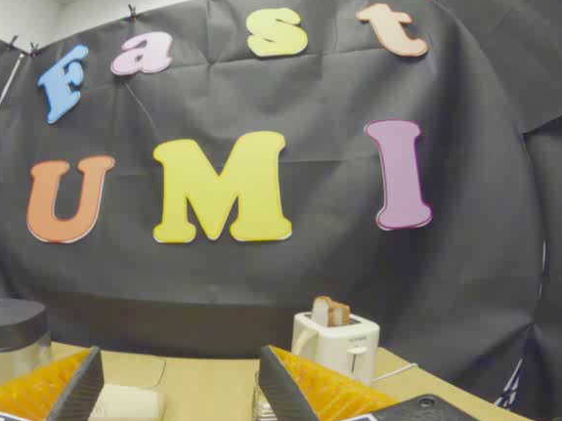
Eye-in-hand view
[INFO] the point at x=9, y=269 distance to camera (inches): 28.6
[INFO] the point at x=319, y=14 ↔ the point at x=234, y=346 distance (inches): 47.0
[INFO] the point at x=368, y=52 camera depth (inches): 34.2
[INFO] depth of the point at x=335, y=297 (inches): 29.3
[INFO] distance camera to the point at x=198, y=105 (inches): 33.7
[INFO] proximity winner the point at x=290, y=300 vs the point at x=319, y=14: point at x=290, y=300
